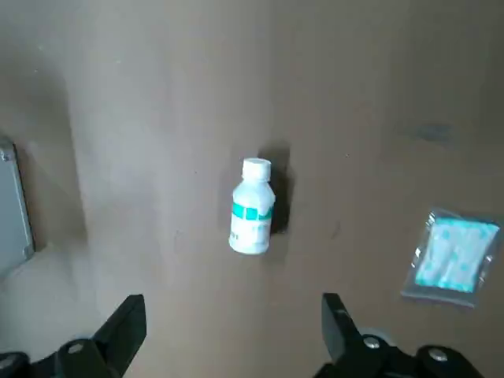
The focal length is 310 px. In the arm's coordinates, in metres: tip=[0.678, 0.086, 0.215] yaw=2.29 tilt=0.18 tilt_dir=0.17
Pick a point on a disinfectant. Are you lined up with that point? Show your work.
Disinfectant: at (250, 216)
Going straight down, the gripper lands at: (260, 199)
Offset right in the picture ≈ -0.011 m
Offset up in the picture ≈ -0.018 m
Picture right, in the arm's axes = (cos(yaw), sin(yaw)) = (cos(2.29), sin(2.29)) = (-0.659, 0.752)
Picture up, in the arm's axes = (-sin(yaw), cos(yaw)) = (-0.752, -0.659)
Move = offset right × picture right + offset up × picture up = -0.011 × (-0.659, 0.752) + (-0.018) × (-0.752, -0.659) = (0.021, 0.004) m
Target = tip + move = (0.678, 0.086) + (0.021, 0.004) = (0.699, 0.090) m
Distance to move = √(0.021² + 0.004²) = 0.021 m
Lined up (within 0.02 m)? 0.021 ≥ 0.02, so no
